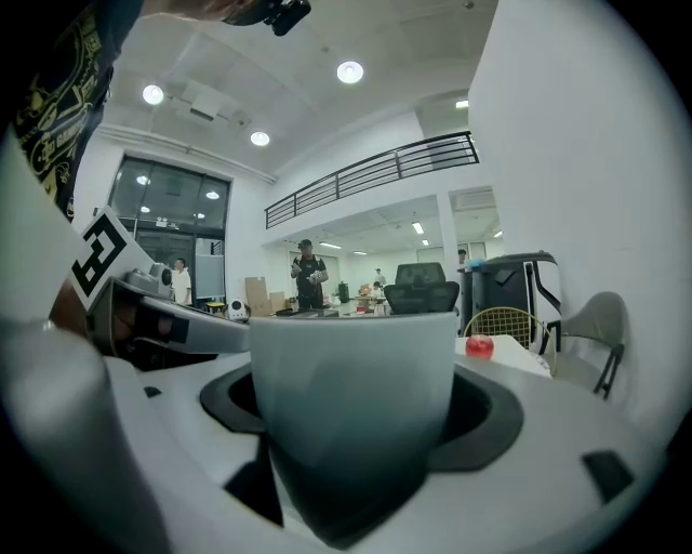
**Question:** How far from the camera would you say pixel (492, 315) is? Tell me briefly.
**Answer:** 2.7 ft, roughly.

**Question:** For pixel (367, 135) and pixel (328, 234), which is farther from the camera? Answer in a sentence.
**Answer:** Pixel (328, 234) lies farther out.

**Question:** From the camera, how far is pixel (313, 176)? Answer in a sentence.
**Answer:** Its depth is about 13.6 ft.

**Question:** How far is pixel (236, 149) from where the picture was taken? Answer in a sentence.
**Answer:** That's 12.0 ft.

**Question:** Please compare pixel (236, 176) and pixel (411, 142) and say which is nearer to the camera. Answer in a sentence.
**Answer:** Pretty sure it's pixel (411, 142).

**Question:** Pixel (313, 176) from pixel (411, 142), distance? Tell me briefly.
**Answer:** roughly 8.9 ft

